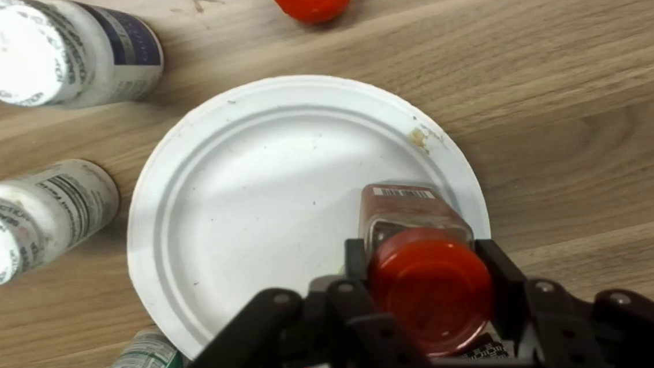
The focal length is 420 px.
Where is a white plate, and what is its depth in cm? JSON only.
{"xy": [261, 168], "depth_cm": 25.6}
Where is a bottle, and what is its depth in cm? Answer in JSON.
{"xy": [68, 54], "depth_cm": 16.1}
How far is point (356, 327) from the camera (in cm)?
9.9
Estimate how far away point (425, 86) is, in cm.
24.1
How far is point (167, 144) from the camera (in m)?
0.23
